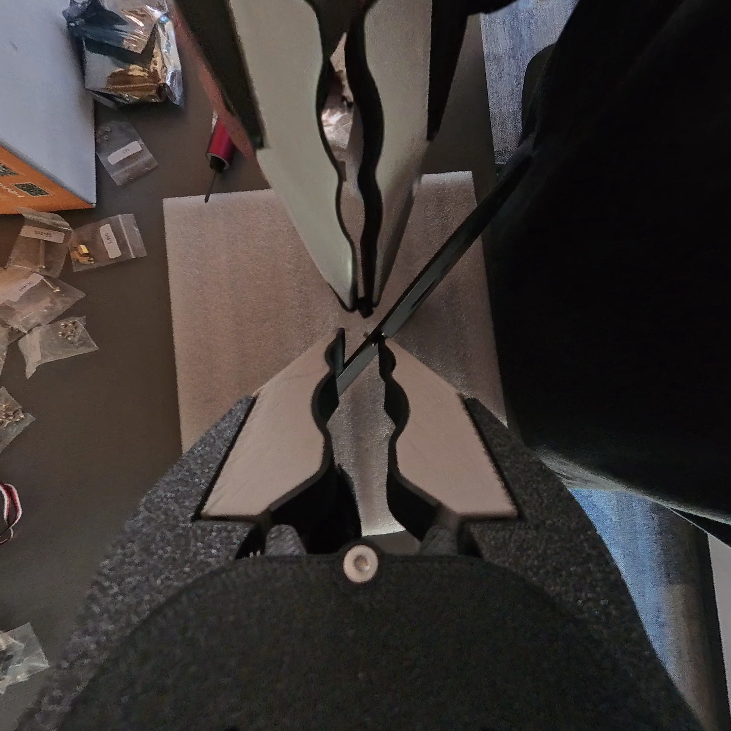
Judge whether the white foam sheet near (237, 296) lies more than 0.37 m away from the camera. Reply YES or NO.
NO

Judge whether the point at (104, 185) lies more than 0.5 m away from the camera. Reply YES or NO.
NO

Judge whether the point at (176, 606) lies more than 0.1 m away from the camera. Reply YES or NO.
NO

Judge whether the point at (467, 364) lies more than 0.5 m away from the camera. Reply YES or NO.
NO

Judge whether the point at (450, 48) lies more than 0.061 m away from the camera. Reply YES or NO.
YES

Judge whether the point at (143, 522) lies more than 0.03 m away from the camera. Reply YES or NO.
YES

